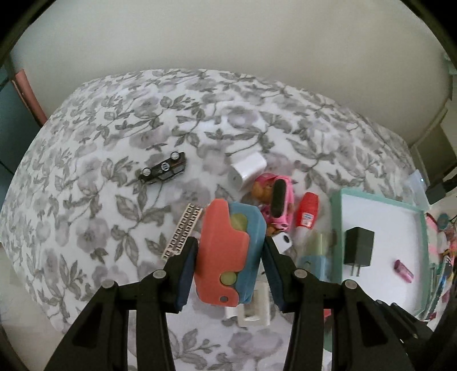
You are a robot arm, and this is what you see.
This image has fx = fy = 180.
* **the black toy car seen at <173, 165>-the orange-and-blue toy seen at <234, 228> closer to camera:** the orange-and-blue toy
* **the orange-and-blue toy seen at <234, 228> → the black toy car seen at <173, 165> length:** 153 millimetres
